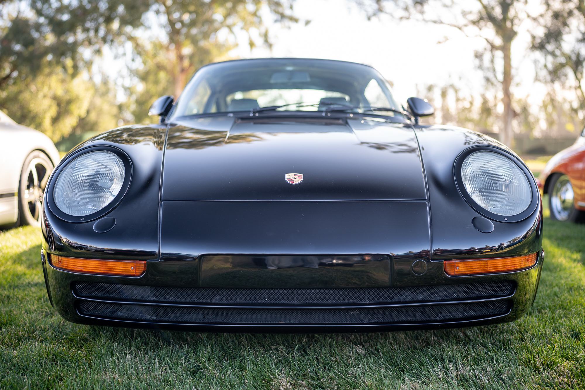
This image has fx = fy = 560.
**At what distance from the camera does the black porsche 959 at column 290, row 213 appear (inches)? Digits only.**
71.7

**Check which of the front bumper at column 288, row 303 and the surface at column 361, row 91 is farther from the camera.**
surface at column 361, row 91

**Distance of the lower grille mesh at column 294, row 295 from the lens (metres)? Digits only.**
1.778

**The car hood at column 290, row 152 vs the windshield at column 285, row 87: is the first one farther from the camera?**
no

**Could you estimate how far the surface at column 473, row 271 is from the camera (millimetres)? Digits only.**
1800

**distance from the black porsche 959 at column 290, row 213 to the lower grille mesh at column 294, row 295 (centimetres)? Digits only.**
26.4

